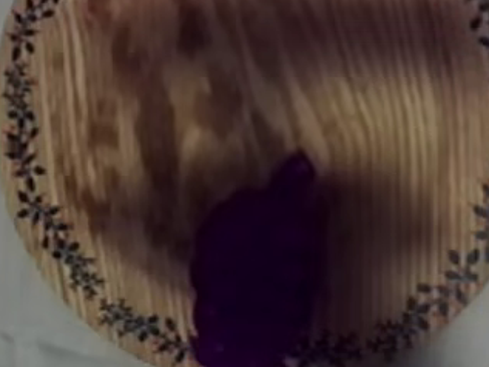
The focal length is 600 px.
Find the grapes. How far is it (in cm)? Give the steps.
Pixel: (259, 279)
Edges: (192, 285), (320, 285)
Span in pixels = 320 − 192 = 128 px
Real span ≈ 6.3 cm
Depth = focal length × real span ÷ span in pixels = 600 × 6.3 ÷ 128 = 29.5 cm
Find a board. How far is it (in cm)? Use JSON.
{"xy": [204, 101], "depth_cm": 30.6}
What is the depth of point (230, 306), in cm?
27.9
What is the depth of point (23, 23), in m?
0.305
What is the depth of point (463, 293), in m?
0.296
